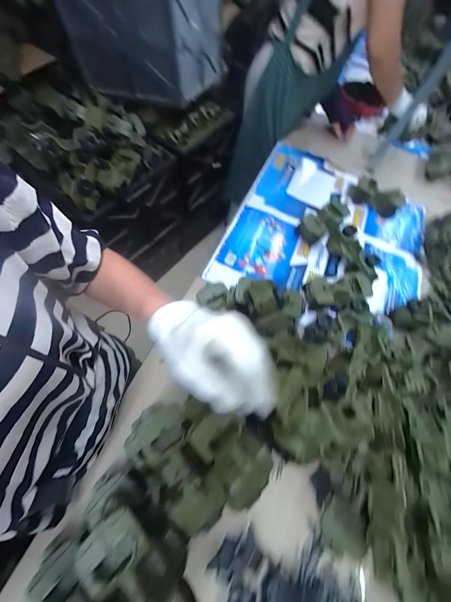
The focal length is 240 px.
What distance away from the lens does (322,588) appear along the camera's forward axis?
1.398ft

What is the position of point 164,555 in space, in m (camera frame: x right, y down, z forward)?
(-0.091, 0.382, 0.355)

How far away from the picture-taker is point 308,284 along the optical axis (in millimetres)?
646

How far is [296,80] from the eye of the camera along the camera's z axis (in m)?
0.84

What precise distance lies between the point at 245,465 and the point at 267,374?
0.696 feet

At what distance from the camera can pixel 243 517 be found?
0.44m

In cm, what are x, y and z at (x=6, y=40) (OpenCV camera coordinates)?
(-73.4, -87.3, 79.4)

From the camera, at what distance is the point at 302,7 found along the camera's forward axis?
2.335 ft

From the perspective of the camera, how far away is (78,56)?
90.7 cm

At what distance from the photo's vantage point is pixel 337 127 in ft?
3.30

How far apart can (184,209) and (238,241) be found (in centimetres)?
67.5

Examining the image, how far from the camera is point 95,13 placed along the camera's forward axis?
0.76 m

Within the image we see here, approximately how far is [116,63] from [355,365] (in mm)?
1274

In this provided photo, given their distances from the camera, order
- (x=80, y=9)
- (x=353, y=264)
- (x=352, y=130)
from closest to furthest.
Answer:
(x=353, y=264) → (x=80, y=9) → (x=352, y=130)

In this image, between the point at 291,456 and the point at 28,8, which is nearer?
the point at 291,456

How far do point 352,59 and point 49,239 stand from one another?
5.809 ft

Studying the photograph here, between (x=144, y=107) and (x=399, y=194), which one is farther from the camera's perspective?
(x=144, y=107)

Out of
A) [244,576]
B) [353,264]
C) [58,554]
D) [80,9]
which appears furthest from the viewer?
[80,9]

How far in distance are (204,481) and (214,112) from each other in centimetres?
135.6

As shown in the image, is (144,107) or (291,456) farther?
(144,107)

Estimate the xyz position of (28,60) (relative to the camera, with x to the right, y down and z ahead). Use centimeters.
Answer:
(-78.8, -96.3, 94.8)

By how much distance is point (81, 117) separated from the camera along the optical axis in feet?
2.35

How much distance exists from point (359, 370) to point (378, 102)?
1.32 meters
